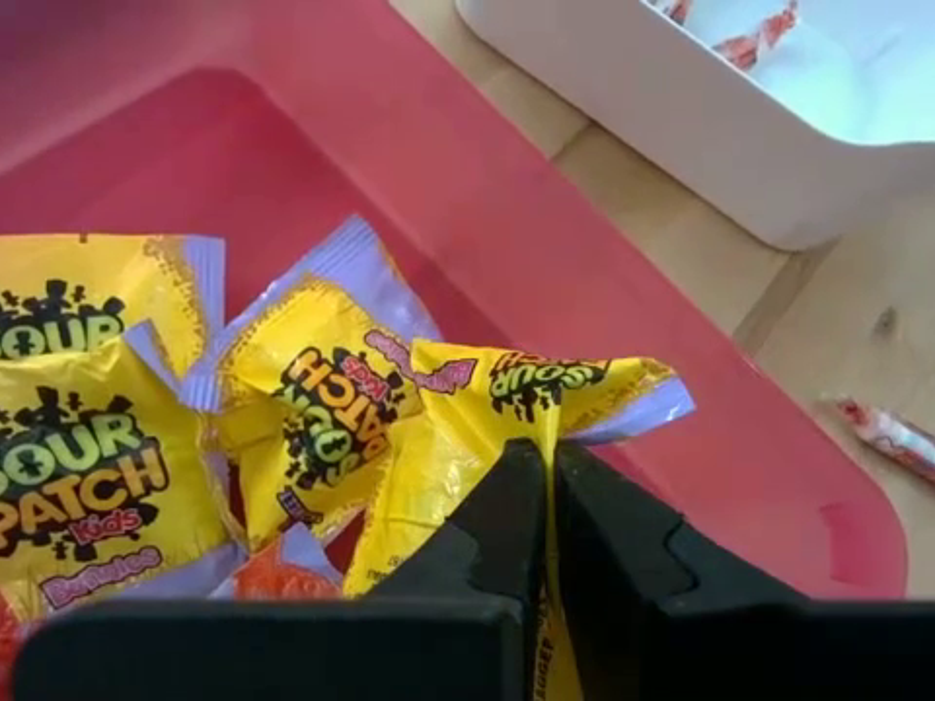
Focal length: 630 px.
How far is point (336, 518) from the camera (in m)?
0.159
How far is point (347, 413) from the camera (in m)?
0.158
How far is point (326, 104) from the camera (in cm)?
20.4
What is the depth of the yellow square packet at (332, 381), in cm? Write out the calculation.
Actual size ≈ 6.5 cm
Endpoints: (238, 469), (418, 302)
Size in pixels = √((418 - 238)² + (469 - 302)²) = 246 px
Distance = focal length × actual size / size in pixels = 630 × 6.5 / 246 = 16.6 cm
